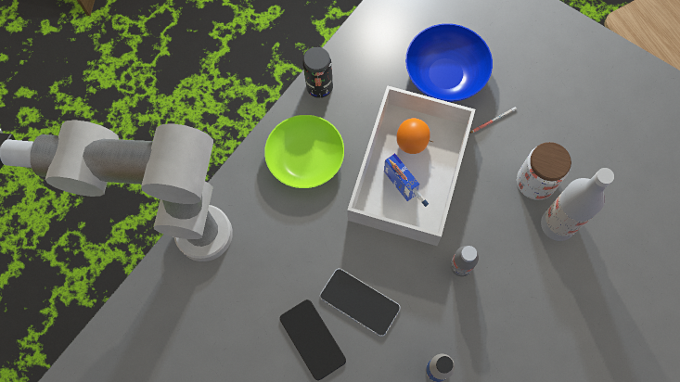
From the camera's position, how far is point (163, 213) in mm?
1255

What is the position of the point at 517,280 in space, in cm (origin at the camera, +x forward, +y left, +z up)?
(143.0, -37.3, -18.9)

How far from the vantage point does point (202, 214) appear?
50.30 inches

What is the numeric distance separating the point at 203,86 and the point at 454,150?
138.7 cm

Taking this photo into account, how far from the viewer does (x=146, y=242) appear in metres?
2.437

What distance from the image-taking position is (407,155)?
1.526 meters

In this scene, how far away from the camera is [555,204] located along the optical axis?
53.72 inches

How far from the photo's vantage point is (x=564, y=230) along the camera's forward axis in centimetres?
138.4

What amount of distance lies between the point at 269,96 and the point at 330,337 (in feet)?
4.621

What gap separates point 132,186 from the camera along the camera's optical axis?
2507 millimetres

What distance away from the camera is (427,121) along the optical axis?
155.1cm

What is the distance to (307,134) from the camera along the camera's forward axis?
1.544 meters

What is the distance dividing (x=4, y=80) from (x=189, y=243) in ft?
5.401

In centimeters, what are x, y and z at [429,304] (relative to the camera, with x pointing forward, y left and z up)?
(141.8, -18.5, -23.6)

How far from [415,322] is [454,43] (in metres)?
0.656

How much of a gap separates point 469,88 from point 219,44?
140.8 centimetres

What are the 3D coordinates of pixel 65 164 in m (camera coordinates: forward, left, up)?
(1.085, 0.427, 0.041)
